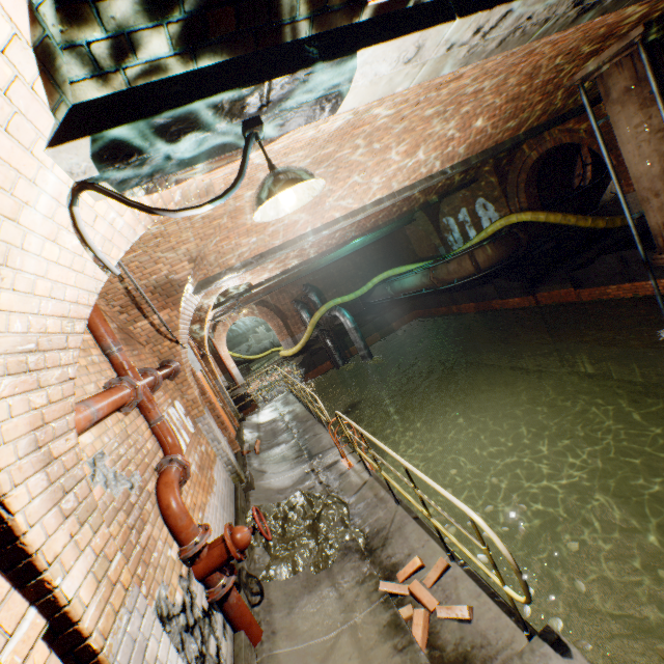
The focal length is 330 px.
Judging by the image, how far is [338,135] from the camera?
384 cm

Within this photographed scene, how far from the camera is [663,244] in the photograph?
7.14 metres

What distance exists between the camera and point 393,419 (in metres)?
18.2

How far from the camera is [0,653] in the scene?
119 cm

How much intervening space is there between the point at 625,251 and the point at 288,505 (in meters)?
11.2

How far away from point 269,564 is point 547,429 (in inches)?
474

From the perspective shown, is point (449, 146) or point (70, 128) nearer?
point (70, 128)

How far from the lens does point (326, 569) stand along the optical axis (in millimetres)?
4141

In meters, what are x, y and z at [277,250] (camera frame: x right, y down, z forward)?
(-1.09, -1.63, 6.65)

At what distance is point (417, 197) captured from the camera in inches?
482

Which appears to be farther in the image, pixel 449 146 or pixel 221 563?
pixel 449 146

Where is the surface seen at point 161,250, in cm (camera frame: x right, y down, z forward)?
(-233, -111, 453)

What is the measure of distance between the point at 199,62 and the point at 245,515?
19.6 ft

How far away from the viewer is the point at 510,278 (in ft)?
45.3

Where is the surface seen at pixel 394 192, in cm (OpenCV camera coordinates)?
(140, -310, 739)

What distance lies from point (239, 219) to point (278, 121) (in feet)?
10.3

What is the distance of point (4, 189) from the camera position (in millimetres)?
1275

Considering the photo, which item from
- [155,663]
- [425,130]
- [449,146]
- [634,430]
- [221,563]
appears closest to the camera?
[155,663]

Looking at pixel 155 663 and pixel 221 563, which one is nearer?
pixel 155 663

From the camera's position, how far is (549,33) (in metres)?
2.85

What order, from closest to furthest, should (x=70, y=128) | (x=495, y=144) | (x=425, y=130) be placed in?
(x=70, y=128) < (x=425, y=130) < (x=495, y=144)

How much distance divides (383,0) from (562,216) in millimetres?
13513

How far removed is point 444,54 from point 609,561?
1068 centimetres
